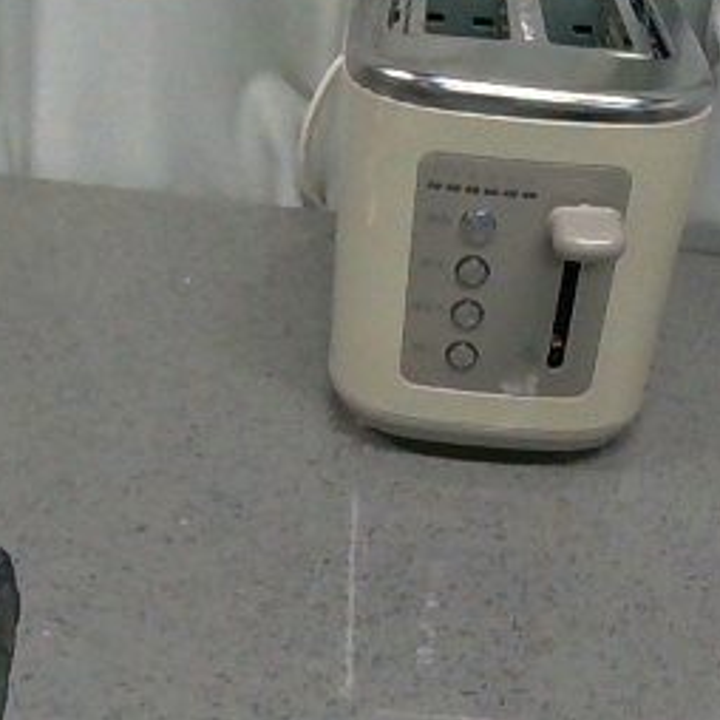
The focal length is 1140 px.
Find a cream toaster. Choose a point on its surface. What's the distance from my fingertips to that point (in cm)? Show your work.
Where the fingertips would meet: pixel (469, 621), depth ≈ 10.2 cm
Cream toaster: pixel (525, 97), depth ≈ 42.9 cm
Forward = object depth - fingertip depth = 42.9 - 10.2 = 32.7 cm
Right of the fingertips ≈ 5.0 cm
Down from the fingertips ≈ -12.9 cm
Distance = √(forward² + right² + down²) = √(32.7² + 5.0² + (-12.9)²) = 35.5 cm
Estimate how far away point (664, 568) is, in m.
0.478
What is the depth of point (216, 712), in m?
0.400
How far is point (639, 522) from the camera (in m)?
0.502
